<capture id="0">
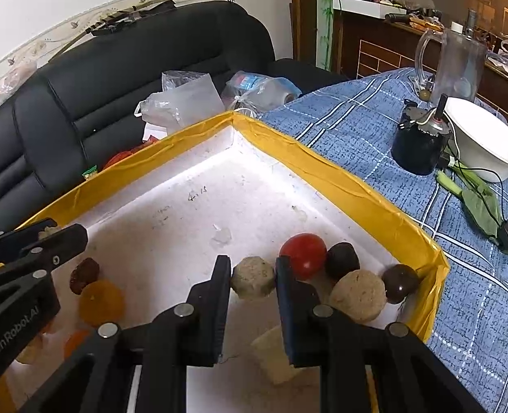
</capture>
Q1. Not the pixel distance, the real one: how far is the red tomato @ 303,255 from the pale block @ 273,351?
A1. roughly 6.0 cm

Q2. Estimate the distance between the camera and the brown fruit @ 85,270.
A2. roughly 14.7 cm

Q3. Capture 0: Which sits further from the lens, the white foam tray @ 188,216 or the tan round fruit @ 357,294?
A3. the white foam tray

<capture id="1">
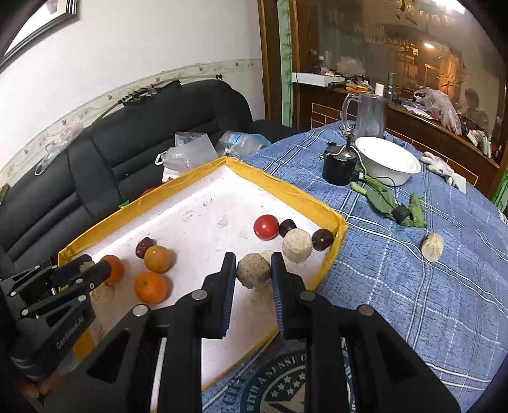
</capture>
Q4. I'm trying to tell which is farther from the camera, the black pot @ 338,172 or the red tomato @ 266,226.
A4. the black pot

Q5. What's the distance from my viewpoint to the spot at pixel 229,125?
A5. roughly 103.5 cm

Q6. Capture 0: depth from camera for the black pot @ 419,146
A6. roughly 20.6 cm

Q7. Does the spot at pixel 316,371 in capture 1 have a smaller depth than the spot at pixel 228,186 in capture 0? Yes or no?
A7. yes

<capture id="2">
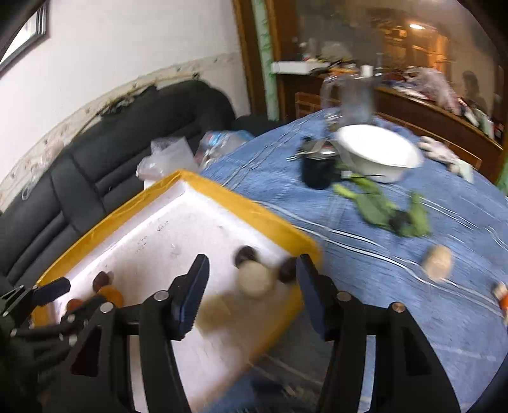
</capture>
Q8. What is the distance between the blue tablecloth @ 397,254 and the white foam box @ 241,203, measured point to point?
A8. roughly 19.2 cm

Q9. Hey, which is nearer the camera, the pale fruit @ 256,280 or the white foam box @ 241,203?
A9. the pale fruit

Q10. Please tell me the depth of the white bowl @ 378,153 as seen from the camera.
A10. roughly 29.4 cm

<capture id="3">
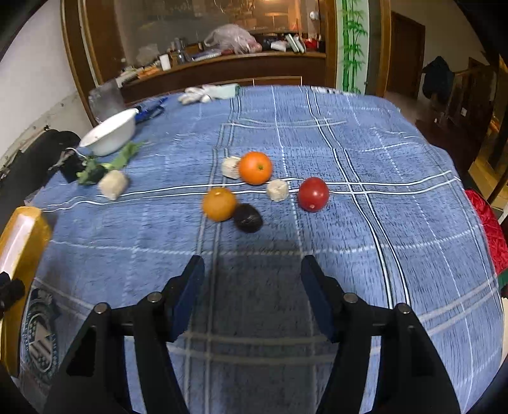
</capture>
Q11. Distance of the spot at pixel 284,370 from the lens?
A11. roughly 9.6 cm

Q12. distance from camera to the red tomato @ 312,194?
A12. roughly 16.5 cm

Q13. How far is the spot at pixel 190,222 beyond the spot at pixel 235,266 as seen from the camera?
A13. roughly 3.3 cm

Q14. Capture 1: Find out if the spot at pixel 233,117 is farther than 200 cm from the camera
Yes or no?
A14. no

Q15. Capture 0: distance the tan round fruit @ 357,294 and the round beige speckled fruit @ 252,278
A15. roughly 6.3 cm

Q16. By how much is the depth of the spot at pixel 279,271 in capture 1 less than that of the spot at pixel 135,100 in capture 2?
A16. 65.7 cm

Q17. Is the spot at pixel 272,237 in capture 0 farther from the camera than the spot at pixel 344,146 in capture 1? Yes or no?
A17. no

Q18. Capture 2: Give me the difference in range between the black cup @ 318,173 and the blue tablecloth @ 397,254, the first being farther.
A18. roughly 7.9 cm

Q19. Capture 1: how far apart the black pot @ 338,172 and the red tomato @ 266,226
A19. roughly 17.3 cm

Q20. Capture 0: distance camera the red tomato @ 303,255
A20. roughly 14.8 cm

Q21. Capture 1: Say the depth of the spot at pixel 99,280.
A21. roughly 12.6 cm

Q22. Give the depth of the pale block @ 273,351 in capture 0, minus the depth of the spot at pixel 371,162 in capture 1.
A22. -18.2 cm

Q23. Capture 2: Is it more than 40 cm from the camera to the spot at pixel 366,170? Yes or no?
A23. no

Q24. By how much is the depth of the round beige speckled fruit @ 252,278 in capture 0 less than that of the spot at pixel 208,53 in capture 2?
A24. 87.4 cm

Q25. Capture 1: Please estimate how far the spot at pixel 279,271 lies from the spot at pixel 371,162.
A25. roughly 30.3 cm

